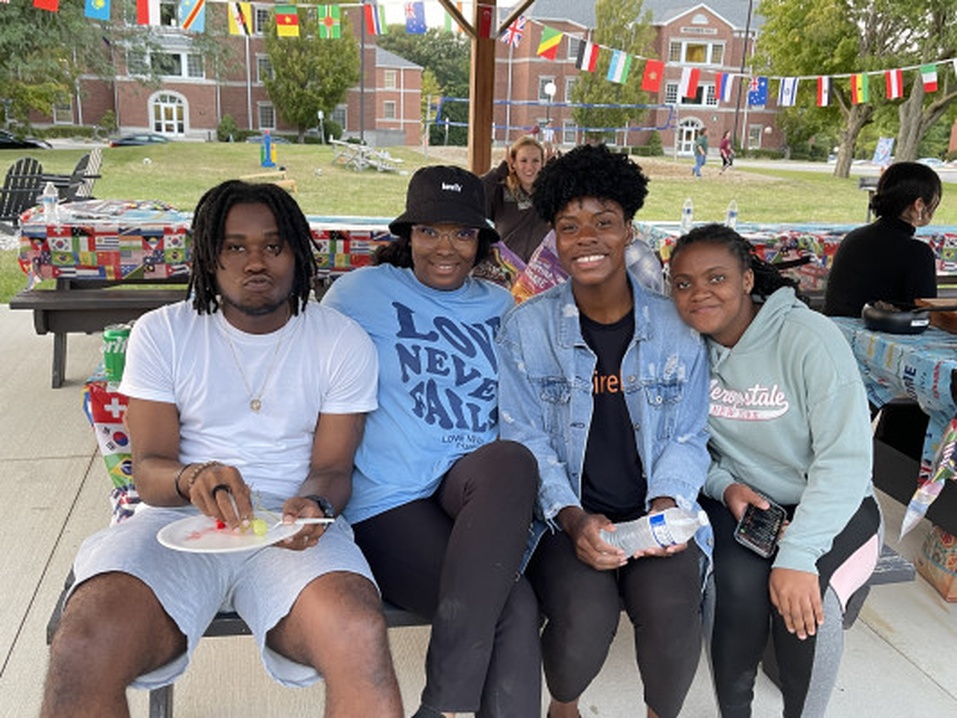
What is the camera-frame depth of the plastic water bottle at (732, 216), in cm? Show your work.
Edge pixels: (734, 199), (731, 228)
True size across the view: about 21.4 cm
Size in the image = sqrt((734 - 731)^2 + (228 - 199)^2) = 29 px
Focal length: about 790 px
Distance from the camera = focal length * true size / size in the image = 790 * 21.4 / 29 = 583.0 cm
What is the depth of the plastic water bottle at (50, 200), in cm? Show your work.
Edge pixels: (50, 181), (50, 223)
True size across the view: about 25.4 cm
Size in the image = 223 - 181 = 42 px
Distance from the camera = focal length * true size / size in the image = 790 * 25.4 / 42 = 477.8 cm
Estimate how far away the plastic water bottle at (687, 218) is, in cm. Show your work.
Edge pixels: (687, 198), (685, 233)
True size across the view: about 26.4 cm
Size in the image = sqrt((687 - 685)^2 + (233 - 198)^2) = 35 px
Distance from the camera = focal length * true size / size in the image = 790 * 26.4 / 35 = 595.9 cm
